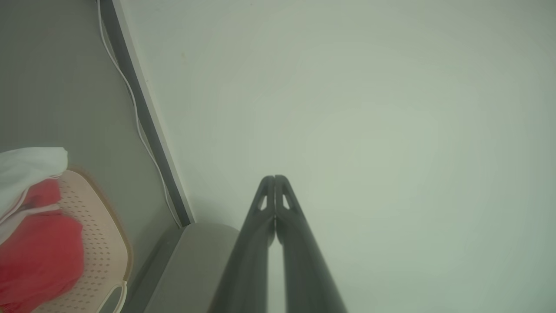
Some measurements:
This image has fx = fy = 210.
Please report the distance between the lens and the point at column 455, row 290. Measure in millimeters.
1068mm.
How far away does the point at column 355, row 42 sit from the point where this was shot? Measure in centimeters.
59.8cm.
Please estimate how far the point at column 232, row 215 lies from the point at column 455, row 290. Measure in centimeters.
122.8cm.
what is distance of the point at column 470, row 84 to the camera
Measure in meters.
0.633m.
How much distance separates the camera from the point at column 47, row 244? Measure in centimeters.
34.9cm.
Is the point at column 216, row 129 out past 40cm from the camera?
Yes.
